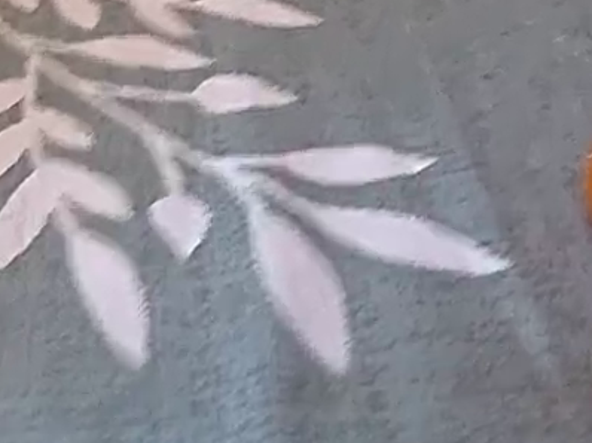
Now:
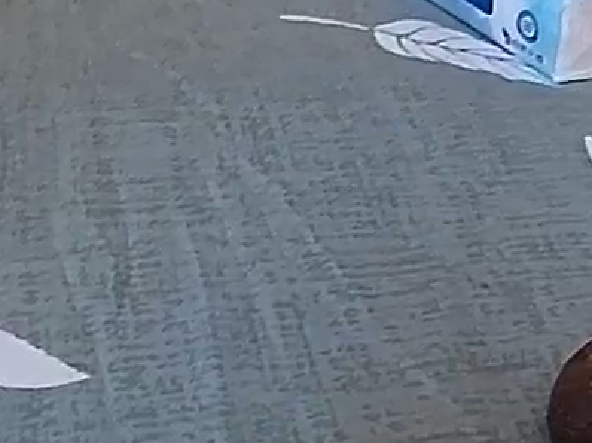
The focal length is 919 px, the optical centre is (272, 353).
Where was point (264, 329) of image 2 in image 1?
[442, 4]
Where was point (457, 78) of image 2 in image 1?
out of view
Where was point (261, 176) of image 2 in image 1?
out of view
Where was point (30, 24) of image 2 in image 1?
out of view
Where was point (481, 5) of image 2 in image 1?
out of view
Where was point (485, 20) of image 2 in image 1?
out of view
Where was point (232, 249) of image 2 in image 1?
out of view
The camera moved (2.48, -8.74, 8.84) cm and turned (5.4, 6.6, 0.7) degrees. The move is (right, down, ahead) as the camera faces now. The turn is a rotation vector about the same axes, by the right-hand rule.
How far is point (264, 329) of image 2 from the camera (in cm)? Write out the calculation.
Match in image 1: (442, 4)
Lens distortion: too large to triangulate
Depth by eye ≈ 22.6 cm
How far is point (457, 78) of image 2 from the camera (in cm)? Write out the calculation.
Match in image 1: out of view, so can't triangulate
Depth by eye ≈ 32.2 cm
